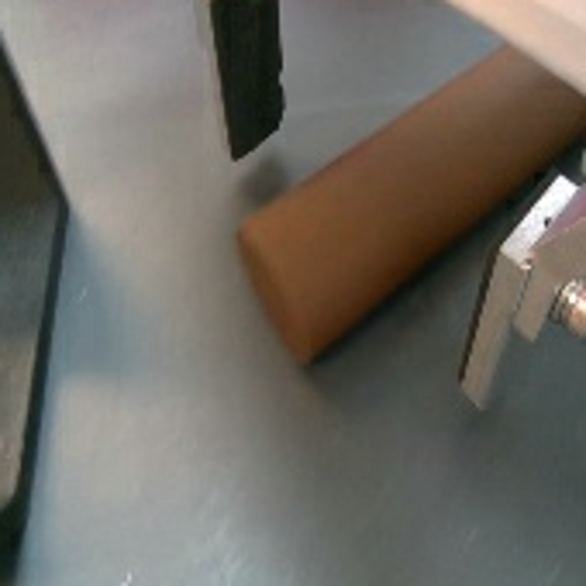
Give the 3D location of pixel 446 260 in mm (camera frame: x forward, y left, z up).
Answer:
(158, -46, 7)

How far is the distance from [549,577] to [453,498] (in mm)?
25

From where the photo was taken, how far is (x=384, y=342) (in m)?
0.146

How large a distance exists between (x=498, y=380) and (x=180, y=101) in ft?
0.424

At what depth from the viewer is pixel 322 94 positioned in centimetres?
19.5

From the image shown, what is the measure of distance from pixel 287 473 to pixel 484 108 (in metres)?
0.094

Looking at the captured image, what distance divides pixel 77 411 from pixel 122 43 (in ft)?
0.392

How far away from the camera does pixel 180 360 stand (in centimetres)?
14.7

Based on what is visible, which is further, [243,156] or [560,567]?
[243,156]

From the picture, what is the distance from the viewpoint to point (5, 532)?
12.0cm

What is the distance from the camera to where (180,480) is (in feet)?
0.430

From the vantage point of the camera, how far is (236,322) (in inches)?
5.96

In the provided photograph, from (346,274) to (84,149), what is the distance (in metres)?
0.103

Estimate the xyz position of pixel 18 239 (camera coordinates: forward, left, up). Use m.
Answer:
(0.160, 0.078, 0.011)

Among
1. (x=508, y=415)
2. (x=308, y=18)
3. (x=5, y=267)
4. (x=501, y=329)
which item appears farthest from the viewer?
(x=308, y=18)

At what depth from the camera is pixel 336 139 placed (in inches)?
7.23

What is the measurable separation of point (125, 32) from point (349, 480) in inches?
6.34

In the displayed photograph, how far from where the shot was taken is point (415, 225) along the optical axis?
14.1 cm

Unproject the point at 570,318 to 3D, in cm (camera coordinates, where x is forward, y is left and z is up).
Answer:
(10.1, -5.4, -0.4)

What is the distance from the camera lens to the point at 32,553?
0.125 metres

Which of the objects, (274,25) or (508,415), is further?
(274,25)

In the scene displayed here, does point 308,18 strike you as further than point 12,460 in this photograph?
Yes

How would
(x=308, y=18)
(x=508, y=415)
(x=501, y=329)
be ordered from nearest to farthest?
(x=501, y=329)
(x=508, y=415)
(x=308, y=18)
